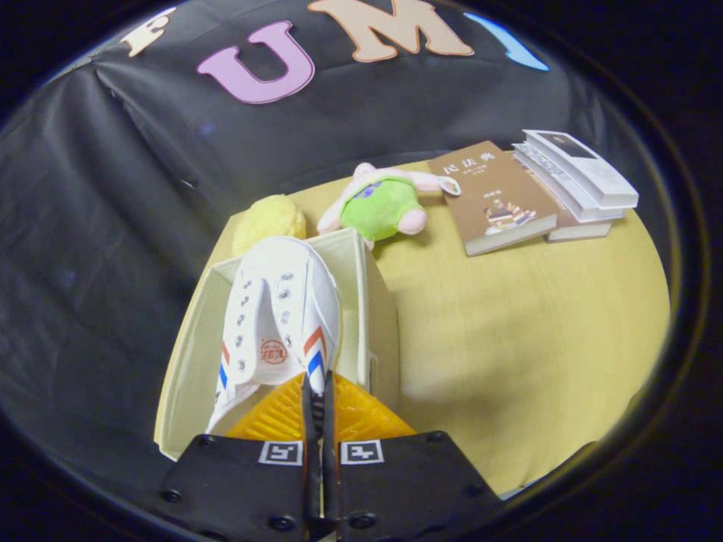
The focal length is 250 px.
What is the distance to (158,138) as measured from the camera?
1.722ft

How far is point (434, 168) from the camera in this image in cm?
48.6

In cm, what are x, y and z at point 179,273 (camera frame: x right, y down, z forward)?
(-60.9, 0.4, 67.4)

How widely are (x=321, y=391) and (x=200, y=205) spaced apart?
94.1 cm

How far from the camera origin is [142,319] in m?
0.523

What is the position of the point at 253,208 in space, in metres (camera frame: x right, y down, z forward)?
(-0.232, -0.160, 0.491)

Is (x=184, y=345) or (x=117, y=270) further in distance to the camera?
(x=117, y=270)

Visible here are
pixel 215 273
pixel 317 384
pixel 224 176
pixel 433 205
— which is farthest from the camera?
pixel 224 176

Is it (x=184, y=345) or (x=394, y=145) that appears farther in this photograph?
(x=394, y=145)

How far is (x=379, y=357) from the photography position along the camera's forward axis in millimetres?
187

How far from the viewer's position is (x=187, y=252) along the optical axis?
27.90 inches

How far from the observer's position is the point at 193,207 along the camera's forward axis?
2.405ft

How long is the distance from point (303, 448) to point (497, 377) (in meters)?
0.285

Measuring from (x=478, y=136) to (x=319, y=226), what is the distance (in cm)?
60.8

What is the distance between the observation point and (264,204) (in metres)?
0.484

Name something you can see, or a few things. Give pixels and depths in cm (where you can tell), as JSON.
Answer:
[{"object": "yellow plush ball", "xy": [269, 220], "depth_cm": 45.1}, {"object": "white canvas shoe", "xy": [274, 312]}, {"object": "open cream storage box", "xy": [187, 361], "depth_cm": 19.7}, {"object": "yellow table", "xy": [511, 339], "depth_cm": 27.3}, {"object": "brown book", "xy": [496, 199], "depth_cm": 34.9}]

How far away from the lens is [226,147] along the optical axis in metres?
0.645

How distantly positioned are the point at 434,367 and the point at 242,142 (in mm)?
862
